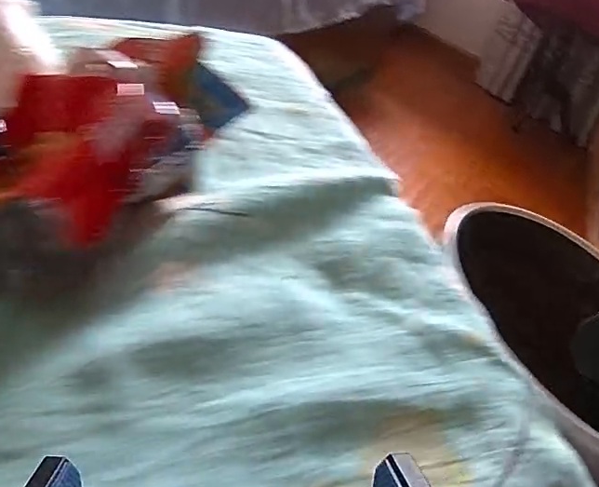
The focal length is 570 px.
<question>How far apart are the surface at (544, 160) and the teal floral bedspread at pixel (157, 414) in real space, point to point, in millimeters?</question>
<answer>2046 millimeters.</answer>
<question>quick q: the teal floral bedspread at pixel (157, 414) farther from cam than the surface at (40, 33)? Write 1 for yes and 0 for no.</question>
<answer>0</answer>
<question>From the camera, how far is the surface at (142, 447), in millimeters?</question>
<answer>145 millimeters.</answer>
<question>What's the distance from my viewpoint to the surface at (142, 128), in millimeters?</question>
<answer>183 millimeters.</answer>
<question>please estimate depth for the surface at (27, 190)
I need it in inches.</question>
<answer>5.4 inches.</answer>
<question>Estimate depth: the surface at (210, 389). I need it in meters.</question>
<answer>0.167 meters.</answer>
